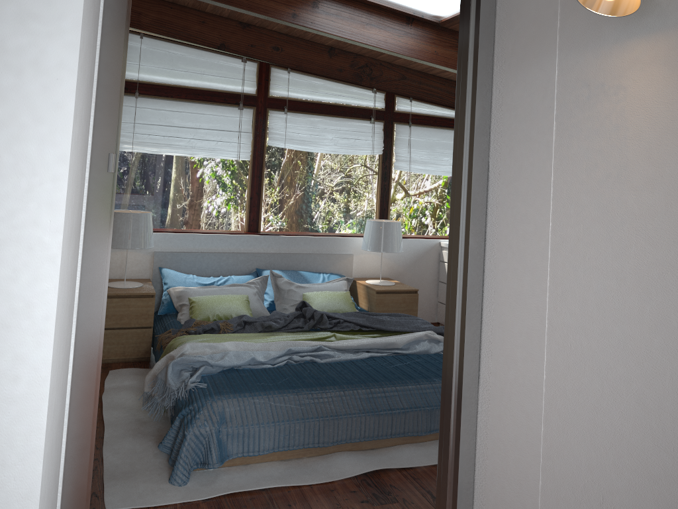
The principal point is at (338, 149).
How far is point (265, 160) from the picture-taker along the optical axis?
5541mm

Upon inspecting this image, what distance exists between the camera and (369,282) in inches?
212

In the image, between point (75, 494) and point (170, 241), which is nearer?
point (75, 494)

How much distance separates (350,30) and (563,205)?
3.36 metres

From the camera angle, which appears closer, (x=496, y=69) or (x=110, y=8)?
(x=110, y=8)

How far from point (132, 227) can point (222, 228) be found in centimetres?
104

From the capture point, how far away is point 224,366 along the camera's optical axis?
3.29 m

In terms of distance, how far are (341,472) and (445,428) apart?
5.37 ft

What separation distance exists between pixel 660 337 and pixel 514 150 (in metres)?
0.53

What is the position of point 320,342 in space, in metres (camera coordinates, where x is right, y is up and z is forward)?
(-0.13, -1.29, 3.85)

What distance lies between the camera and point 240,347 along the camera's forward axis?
3.61 m

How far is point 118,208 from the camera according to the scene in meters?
5.04

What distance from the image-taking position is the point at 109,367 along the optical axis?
4184 mm

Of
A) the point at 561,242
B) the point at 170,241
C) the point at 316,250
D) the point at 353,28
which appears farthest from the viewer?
the point at 316,250

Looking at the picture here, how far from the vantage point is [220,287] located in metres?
4.70

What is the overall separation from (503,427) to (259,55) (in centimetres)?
465

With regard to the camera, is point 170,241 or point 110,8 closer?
point 110,8

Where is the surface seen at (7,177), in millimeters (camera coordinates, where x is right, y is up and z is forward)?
(-324, -28, 565)

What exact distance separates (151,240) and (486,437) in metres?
3.71

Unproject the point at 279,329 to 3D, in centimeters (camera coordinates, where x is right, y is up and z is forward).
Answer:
(-42, -126, 405)

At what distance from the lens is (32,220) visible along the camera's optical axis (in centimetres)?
57

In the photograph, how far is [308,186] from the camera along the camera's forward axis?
5.70 meters

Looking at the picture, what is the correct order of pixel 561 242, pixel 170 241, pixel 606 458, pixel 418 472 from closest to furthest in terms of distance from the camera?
1. pixel 606 458
2. pixel 561 242
3. pixel 418 472
4. pixel 170 241
